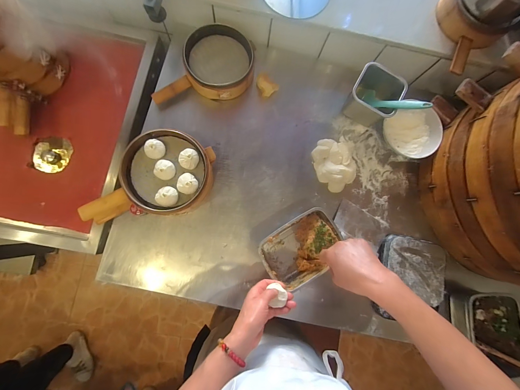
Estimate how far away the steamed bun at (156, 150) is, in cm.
50.8
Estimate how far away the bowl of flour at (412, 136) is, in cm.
63.7
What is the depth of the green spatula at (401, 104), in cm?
57.4
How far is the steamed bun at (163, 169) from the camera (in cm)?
50.9
